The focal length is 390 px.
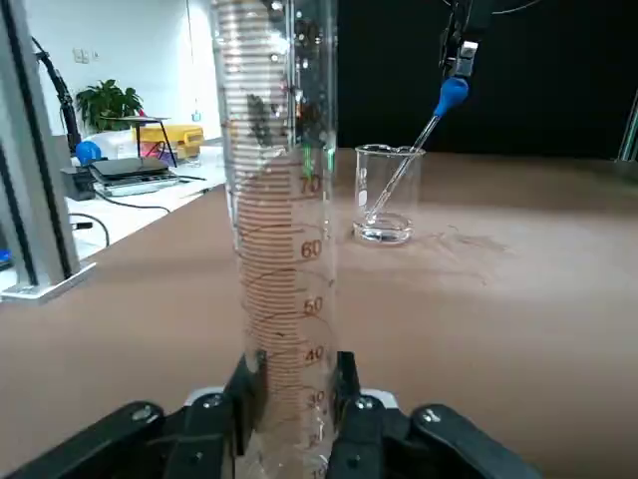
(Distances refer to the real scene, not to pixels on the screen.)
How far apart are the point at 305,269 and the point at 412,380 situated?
20.0cm

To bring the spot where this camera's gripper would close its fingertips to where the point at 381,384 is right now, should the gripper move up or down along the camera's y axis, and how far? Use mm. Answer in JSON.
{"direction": "down", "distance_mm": 46}

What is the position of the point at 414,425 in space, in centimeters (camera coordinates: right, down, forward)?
(2.5, 4.8, 10.3)

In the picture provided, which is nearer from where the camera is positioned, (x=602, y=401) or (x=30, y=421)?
(x=30, y=421)

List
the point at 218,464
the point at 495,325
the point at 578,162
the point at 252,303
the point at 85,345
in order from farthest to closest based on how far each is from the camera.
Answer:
the point at 578,162 > the point at 495,325 > the point at 85,345 > the point at 252,303 > the point at 218,464

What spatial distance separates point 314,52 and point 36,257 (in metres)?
0.378

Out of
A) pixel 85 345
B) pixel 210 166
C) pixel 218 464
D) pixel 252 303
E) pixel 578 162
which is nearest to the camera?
pixel 218 464

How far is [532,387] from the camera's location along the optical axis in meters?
0.265

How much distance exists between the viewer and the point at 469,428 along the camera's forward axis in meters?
0.097

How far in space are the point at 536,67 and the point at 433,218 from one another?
3.208 ft

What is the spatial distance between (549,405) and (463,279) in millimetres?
185

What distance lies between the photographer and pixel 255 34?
0.275 ft

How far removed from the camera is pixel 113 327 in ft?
1.059

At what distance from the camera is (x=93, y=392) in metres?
0.252

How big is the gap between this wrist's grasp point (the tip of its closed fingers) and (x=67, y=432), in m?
0.165

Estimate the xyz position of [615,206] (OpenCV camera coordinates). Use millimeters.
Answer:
(567, -75, 737)

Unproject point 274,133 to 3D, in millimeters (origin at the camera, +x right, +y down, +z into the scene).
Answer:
(-11, -26, 90)

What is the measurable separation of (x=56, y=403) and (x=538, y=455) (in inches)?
11.48

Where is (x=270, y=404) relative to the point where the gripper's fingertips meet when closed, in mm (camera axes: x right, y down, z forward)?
(-7, -1, -36)

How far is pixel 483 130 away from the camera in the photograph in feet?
4.451

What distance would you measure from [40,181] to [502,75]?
137.6 centimetres

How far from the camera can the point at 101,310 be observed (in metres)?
0.348

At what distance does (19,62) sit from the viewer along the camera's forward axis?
12.33 inches

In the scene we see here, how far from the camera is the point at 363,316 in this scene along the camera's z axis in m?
0.348

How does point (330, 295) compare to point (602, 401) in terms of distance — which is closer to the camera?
point (330, 295)

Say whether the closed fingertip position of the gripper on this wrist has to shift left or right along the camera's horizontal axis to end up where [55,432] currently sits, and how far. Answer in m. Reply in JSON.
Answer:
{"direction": "left", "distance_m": 0.146}

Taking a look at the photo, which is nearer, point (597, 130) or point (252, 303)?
point (252, 303)
